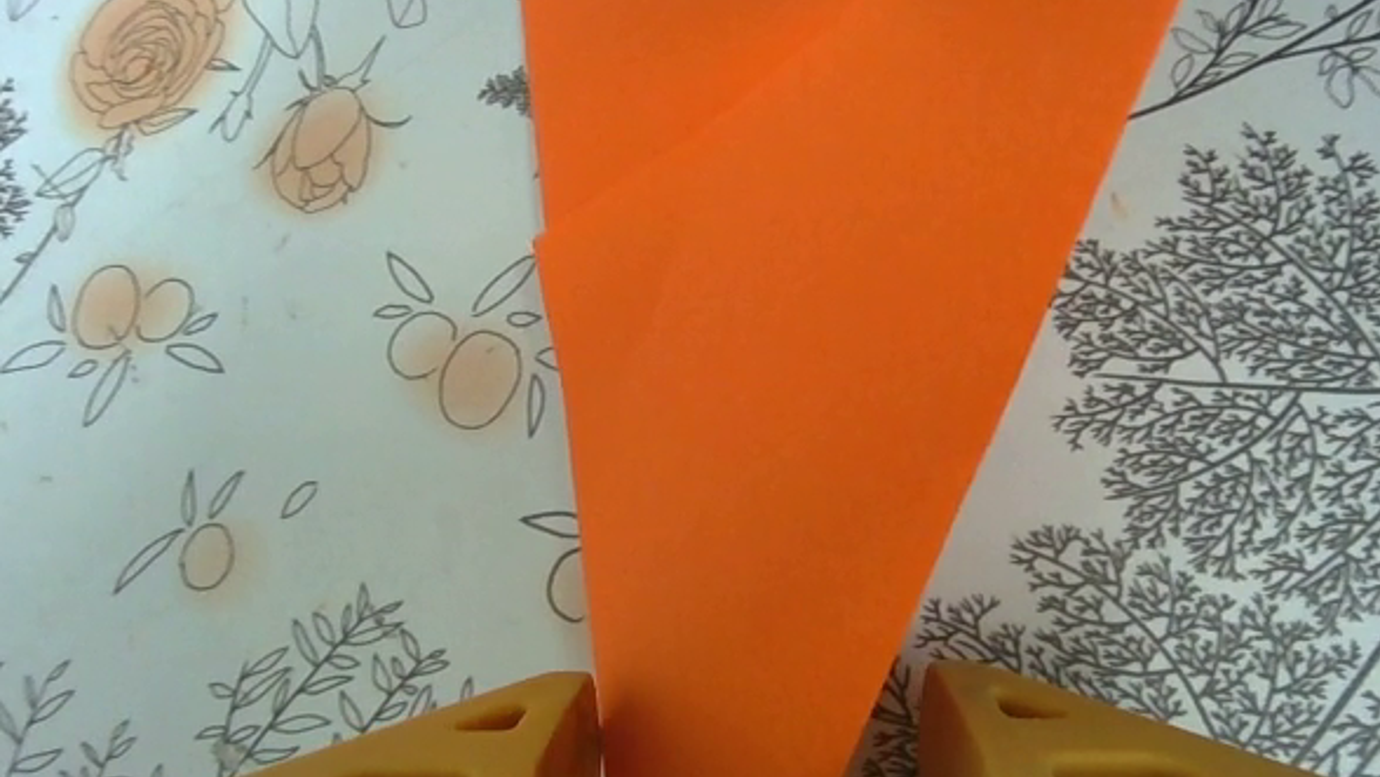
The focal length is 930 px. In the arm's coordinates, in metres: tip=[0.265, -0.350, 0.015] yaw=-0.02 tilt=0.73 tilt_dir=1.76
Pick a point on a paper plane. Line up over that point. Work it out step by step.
Paper plane: at (778, 393)
Where the gripper would land: (759, 713)
Gap right in the picture ≈ 0.004 m
Gap up in the picture ≈ 0.031 m
Picture right, in the arm's axes = (cos(yaw), sin(yaw)) = (cos(-0.02), sin(-0.02)) = (1.000, -0.020)
Picture up, in the arm's axes = (-sin(yaw), cos(yaw)) = (0.020, 1.000)
Move = gap right * picture right + gap up * picture up = 0.004 * (1.000, -0.020) + 0.031 * (0.020, 1.000) = (0.005, 0.031) m
Goal = tip + move = (0.265, -0.350) + (0.005, 0.031) = (0.270, -0.319) m
Distance to move = sqrt(0.005^2 + 0.031^2) = 0.031 m
Lined up before moving (within 0.02 m)? 0.031 >= 0.02, so no
